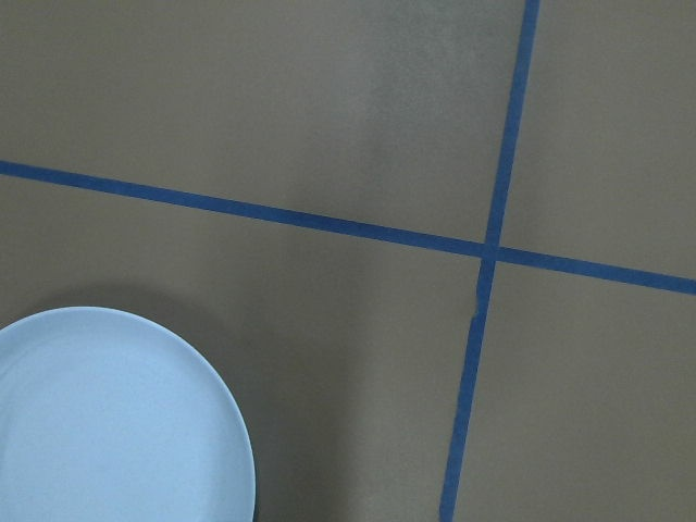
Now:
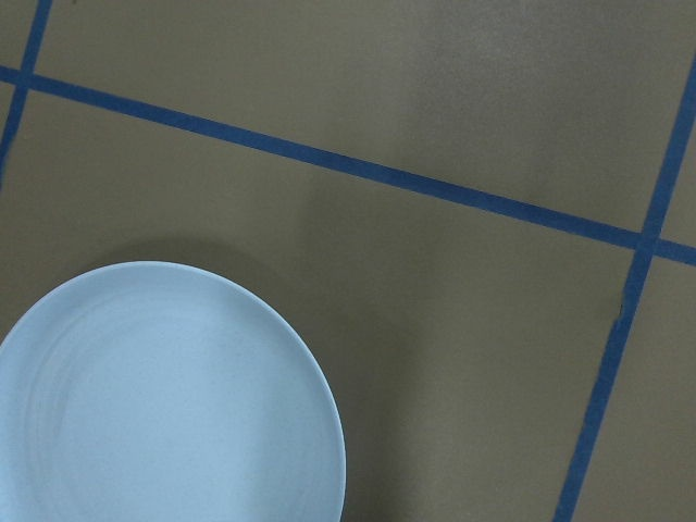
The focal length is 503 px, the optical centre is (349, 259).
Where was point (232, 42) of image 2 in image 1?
[135, 115]
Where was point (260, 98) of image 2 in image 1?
[162, 159]
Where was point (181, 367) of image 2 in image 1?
[108, 399]
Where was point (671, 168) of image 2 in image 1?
[502, 189]
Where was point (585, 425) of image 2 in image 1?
[459, 409]
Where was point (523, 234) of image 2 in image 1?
[391, 253]
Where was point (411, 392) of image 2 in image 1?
[312, 397]
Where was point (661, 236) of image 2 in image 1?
[500, 244]
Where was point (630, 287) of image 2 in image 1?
[481, 289]
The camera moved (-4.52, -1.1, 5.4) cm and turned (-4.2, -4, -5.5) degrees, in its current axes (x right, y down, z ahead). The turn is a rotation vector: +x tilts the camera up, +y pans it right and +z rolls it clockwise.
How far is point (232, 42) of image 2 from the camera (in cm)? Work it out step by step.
In image 1: (135, 115)
Lens distortion: small
Corrected for the turn = (135, 115) rotated by (4.2, 4, 5.5) degrees = (187, 60)
Parallax in x = 187 - 232 = -45 px
Pixels from centre = 187 - 349 = -162 px
Depth = (focal length * move right - pixels from centre * move ahead) / parallax = (503 * (-4.52) - (-162) * 5.4) / (-45) = (-2273.56 - (-874.8)) / (-45) = -1398.76 / (-45) = 31.1 cm
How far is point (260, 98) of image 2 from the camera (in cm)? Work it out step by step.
In image 1: (162, 159)
Lens distortion: small
Corrected for the turn = (162, 159) rotated by (4.2, 4, 5.5) degrees = (210, 107)
Parallax in x = 210 - 260 = -50 px
Pixels from centre = 210 - 349 = -139 px
Depth = (focal length * move right - pixels from centre * move ahead) / parallax = (503 * (-4.52) - (-139) * 5.4) / (-50) = (-2273.56 - (-750.6)) / (-50) = -1522.96 / (-50) = 30.5 cm
